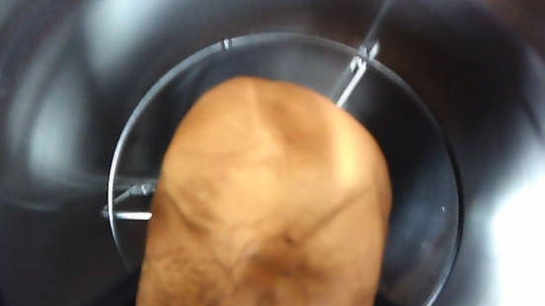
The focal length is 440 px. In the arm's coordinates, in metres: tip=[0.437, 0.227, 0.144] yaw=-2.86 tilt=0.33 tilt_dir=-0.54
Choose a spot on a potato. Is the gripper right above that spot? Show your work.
Potato: at (265, 252)
Where the gripper would land: (240, 279)
Offset right in the image ~ 0.012 m
Offset up in the image ~ 0.019 m
Image right, in the arm's axes = (cos(yaw), sin(yaw)) = (cos(-2.86), sin(-2.86)) = (-0.961, -0.278)
Image up, in the arm's axes = (-sin(yaw), cos(yaw)) = (0.278, -0.961)
Move = offset right * image right + offset up * image up = 0.012 * (-0.961, -0.278) + 0.019 * (0.278, -0.961) = (-0.006, -0.022) m
Target = tip + move = (0.437, 0.227) + (-0.006, -0.022) = (0.431, 0.205) m
Length of the move = sqrt((-0.006)**2 + (-0.022)**2) = 0.023 m
Lined up (within 0.02 m)? 0.023 >= 0.02, so no
